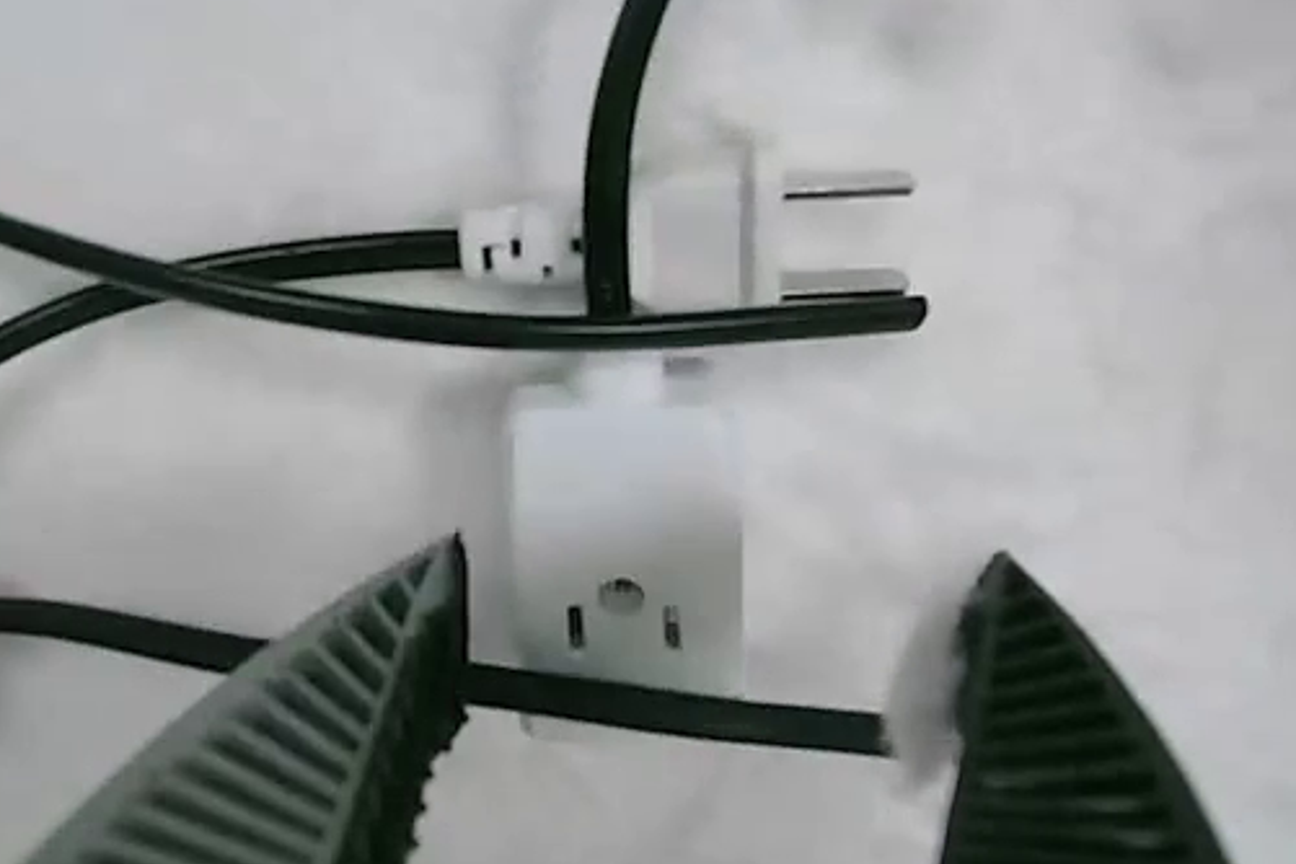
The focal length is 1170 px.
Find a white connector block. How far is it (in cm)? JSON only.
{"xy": [627, 529], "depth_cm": 14.6}
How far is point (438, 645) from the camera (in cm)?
11.6
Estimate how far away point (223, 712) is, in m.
0.098
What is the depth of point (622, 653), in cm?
15.3
